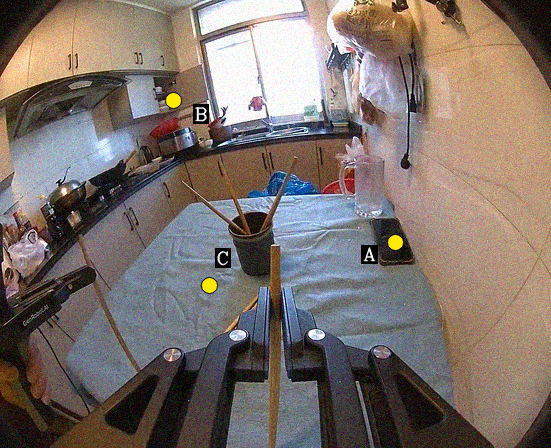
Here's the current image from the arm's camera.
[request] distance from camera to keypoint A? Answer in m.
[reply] 0.406 m
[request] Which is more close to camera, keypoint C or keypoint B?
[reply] keypoint C
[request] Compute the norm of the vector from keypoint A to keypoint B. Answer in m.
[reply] 2.400 m
